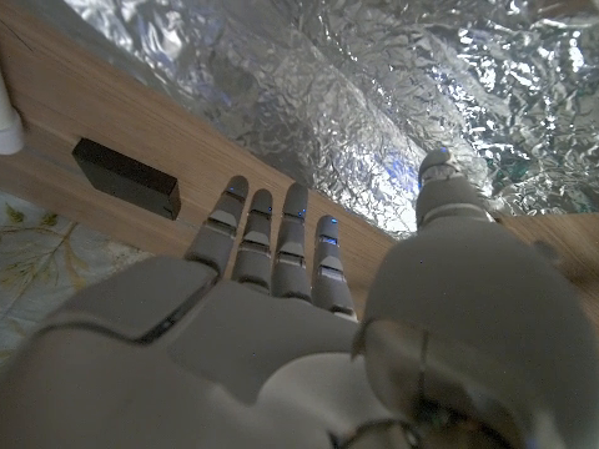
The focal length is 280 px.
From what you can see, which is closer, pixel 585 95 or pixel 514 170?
pixel 585 95

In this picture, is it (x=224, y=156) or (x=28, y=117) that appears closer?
(x=224, y=156)

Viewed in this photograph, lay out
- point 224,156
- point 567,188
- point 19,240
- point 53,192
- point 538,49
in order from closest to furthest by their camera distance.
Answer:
point 538,49, point 567,188, point 224,156, point 53,192, point 19,240

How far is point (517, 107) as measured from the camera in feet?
0.419

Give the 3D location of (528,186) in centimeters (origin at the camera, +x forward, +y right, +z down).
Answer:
(16.4, 14.4, -2.2)

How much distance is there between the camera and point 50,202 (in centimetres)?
52.0

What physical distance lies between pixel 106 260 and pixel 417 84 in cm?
63.6

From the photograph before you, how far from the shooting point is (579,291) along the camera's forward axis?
0.264 m

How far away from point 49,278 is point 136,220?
222 mm

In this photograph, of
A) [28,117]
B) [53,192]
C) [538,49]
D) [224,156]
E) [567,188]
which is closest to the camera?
[538,49]

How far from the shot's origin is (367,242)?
305 mm

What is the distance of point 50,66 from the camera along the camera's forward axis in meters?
0.226

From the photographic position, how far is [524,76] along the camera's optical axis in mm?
115

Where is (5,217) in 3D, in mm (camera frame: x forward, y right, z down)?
(549, -529, -10)

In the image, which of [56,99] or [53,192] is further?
[53,192]

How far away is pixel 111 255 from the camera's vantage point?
586 millimetres

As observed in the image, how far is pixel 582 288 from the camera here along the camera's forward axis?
25.9cm

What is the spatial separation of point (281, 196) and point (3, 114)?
24.6 cm

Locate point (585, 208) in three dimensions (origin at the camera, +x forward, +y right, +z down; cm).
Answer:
(15.0, 16.9, -0.9)

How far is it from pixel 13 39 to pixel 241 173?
17.2cm

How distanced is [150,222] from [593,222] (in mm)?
520

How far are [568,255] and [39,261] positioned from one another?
2.530ft

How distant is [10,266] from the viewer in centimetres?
52.2
